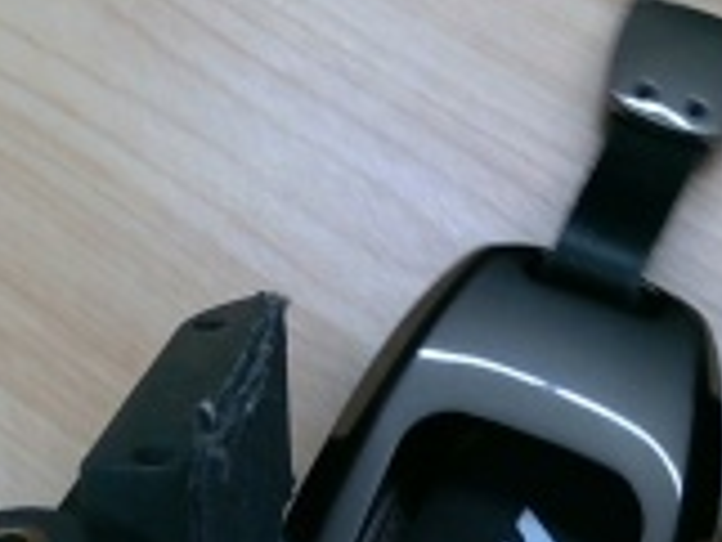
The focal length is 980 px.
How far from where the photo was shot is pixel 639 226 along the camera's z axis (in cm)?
11.6

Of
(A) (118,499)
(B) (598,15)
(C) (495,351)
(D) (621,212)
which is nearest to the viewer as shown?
(A) (118,499)

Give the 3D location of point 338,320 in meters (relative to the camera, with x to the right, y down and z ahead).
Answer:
(-0.002, 0.006, 0.122)

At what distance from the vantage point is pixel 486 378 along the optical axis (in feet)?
0.288

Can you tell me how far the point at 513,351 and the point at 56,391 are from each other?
60mm

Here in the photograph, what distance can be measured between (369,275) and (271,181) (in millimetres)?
20

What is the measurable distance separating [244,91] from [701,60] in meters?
0.063

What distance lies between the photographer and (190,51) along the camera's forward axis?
14.3cm

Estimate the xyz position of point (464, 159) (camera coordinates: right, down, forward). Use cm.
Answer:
(1.4, -1.5, 13.2)

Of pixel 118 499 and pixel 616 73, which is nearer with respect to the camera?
pixel 118 499

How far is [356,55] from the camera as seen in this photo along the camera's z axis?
0.463 ft

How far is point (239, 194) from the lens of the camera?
13.2cm

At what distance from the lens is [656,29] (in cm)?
13.3

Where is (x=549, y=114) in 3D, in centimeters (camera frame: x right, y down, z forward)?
(2.6, -2.1, 13.5)

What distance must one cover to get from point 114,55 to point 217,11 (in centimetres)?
1.6

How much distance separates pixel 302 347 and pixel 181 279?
18 mm

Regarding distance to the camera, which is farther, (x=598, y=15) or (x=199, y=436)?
(x=598, y=15)

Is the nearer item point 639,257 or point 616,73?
point 639,257

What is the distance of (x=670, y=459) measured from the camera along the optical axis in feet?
0.272

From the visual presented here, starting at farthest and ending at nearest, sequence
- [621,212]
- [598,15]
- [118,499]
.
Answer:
[598,15] → [621,212] → [118,499]

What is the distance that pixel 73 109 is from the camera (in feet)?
0.459

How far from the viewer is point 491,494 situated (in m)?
0.083
